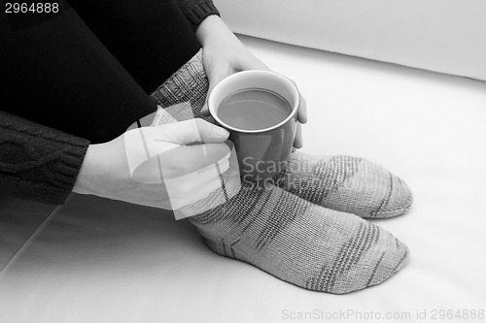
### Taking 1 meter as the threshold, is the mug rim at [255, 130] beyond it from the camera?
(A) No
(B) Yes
(A) No

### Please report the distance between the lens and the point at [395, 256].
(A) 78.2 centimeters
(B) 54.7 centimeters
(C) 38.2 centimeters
(A) 78.2 centimeters

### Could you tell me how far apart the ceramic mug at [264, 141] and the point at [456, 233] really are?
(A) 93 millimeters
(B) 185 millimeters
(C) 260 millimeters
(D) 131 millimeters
(C) 260 millimeters

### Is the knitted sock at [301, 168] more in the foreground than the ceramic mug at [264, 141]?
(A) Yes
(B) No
(B) No

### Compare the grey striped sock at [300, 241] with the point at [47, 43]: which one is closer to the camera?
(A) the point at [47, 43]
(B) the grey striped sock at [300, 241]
(A) the point at [47, 43]

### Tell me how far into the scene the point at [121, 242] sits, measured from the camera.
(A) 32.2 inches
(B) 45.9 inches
(A) 32.2 inches

